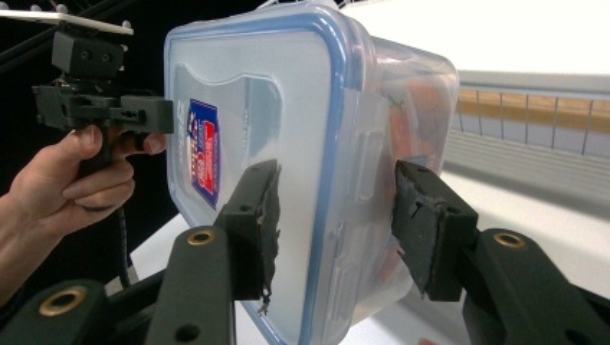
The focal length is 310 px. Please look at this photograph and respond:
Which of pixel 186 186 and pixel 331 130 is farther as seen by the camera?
pixel 186 186

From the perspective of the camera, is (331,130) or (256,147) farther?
(256,147)

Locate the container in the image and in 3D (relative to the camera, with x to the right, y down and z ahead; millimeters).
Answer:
(266, 92), at (-14, -30, 116)

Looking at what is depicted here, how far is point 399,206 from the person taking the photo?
10.0 centimetres

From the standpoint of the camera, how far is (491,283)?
6.2 cm

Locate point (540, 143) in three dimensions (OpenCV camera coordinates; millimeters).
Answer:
(264, -34, 345)

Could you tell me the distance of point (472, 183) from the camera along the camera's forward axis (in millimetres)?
344

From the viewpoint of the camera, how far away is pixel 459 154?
0.38 metres

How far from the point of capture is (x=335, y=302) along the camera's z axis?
10.0 cm

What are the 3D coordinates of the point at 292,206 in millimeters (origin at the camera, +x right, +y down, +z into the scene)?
(-4, 11, 101)

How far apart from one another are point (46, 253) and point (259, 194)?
0.31 metres

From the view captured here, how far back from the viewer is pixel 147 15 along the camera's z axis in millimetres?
986

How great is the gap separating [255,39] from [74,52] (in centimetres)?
19.7

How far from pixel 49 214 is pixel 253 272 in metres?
0.28

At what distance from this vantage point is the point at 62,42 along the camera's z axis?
233 millimetres

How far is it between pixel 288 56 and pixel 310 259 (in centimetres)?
6.3

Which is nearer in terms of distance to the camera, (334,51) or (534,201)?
(334,51)

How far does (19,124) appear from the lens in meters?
0.88
